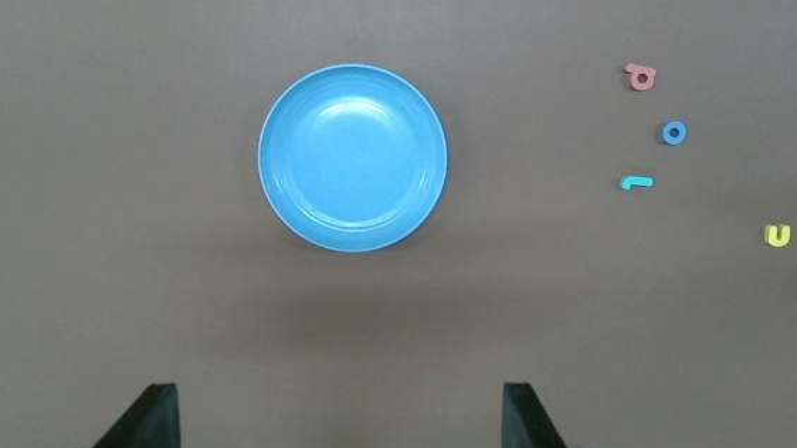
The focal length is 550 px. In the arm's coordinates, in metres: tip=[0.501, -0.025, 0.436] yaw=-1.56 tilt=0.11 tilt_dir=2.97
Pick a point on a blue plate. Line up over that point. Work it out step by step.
Blue plate: pixel (352, 139)
Spot straight below the gripper: (375, 167)
Error right in the picture ≈ -0.025 m
Error up in the picture ≈ 0.030 m
Picture right, in the arm's axes = (cos(yaw), sin(yaw)) = (cos(-1.56), sin(-1.56)) = (0.011, -1.000)
Picture up, in the arm's axes = (-sin(yaw), cos(yaw)) = (1.000, 0.011)
Move = error right × picture right + error up × picture up = -0.025 × (0.011, -1.000) + 0.030 × (1.000, 0.011) = (0.030, 0.025) m
Target = tip + move = (0.501, -0.025) + (0.030, 0.025) = (0.531, 0.000) m
Distance to move = √(0.030² + 0.025²) = 0.039 m
Lined up already (within 0.02 m)? 0.039 ≥ 0.02, so no
